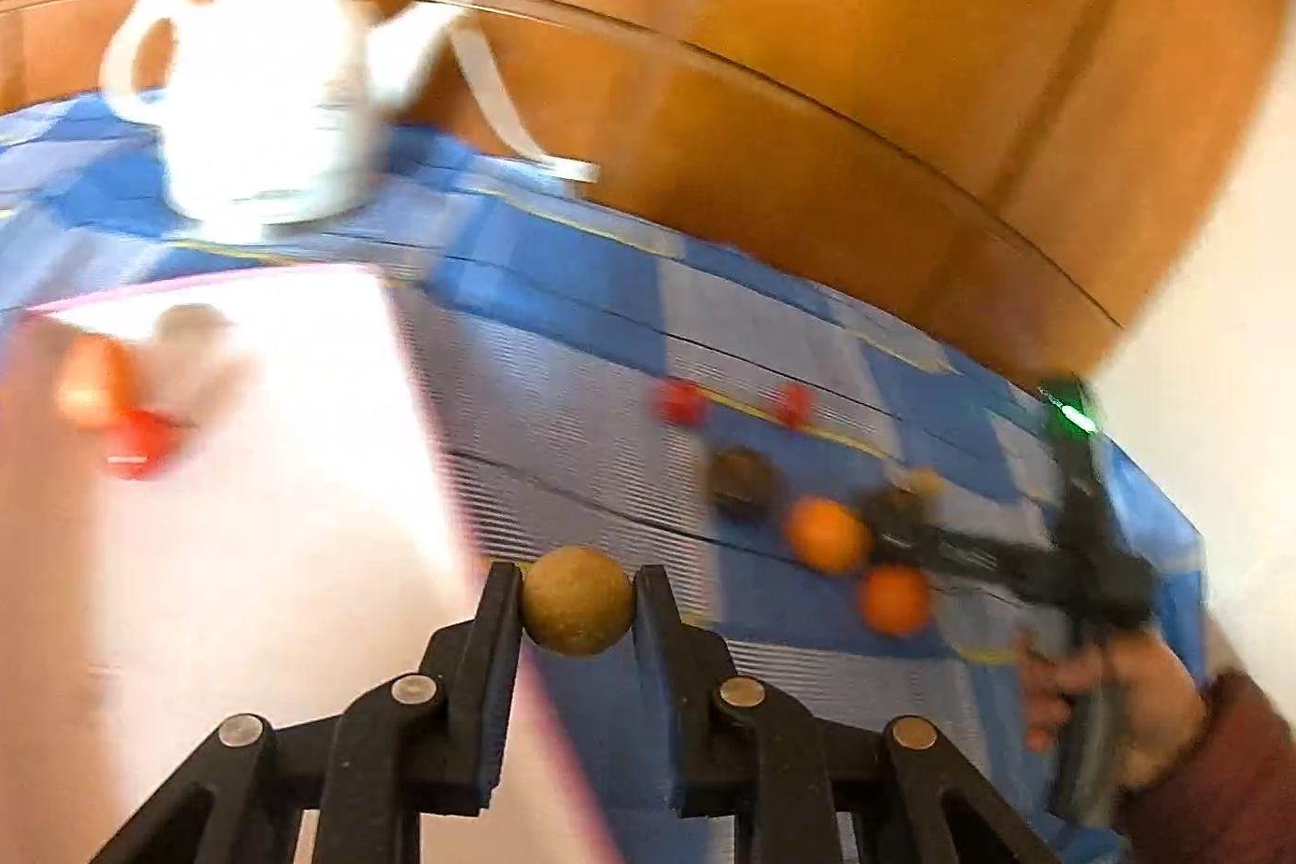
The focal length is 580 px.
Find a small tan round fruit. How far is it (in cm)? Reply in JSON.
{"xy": [577, 599], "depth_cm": 10.6}
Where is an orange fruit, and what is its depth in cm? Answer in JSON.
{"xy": [90, 387], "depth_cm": 17.4}
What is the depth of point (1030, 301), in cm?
53.5
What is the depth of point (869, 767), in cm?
6.0
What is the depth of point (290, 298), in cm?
26.7
